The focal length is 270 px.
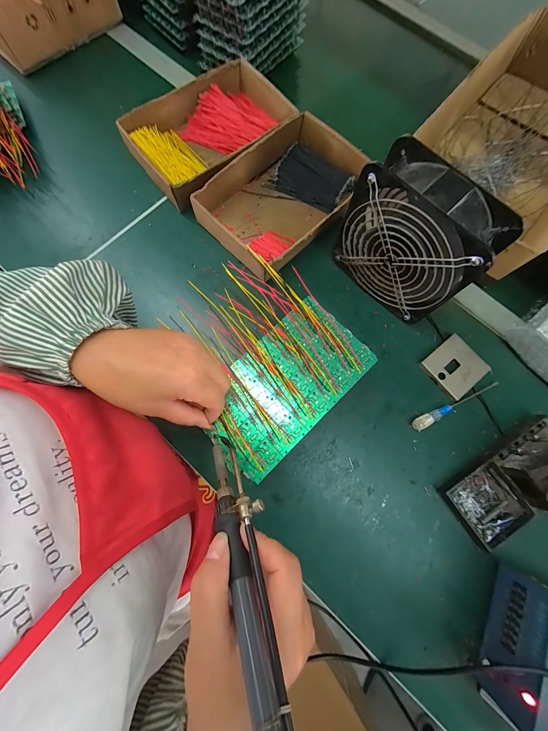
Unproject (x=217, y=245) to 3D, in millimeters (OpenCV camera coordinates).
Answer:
(-82, -173, 394)

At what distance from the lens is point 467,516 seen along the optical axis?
31.1cm

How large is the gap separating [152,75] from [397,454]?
2.375 feet

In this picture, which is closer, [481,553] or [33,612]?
[33,612]

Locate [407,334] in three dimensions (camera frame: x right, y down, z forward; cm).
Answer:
(18.0, -4.1, 36.9)

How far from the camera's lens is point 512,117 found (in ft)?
1.572

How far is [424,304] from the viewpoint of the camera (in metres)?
0.322

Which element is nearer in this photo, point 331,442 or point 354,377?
point 354,377

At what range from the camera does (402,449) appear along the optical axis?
335 millimetres

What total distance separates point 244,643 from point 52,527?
0.462 ft

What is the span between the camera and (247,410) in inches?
10.71

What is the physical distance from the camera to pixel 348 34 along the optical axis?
56.1 cm

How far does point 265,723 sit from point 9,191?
625mm

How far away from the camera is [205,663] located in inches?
5.92

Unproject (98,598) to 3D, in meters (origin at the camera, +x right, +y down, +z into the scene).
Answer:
(-0.113, 0.150, 0.176)

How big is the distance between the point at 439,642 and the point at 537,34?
90.1 cm

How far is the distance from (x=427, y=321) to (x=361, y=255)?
13.1 centimetres

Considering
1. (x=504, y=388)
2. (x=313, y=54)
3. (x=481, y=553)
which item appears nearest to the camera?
(x=481, y=553)

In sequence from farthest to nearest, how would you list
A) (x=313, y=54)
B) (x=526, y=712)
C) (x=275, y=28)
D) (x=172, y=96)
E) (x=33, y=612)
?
1. (x=313, y=54)
2. (x=275, y=28)
3. (x=172, y=96)
4. (x=526, y=712)
5. (x=33, y=612)

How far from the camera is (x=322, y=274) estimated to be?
38.9cm

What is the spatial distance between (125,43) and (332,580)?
3.012 feet

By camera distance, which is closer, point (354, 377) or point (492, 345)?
point (354, 377)

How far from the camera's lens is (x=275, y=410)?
273mm
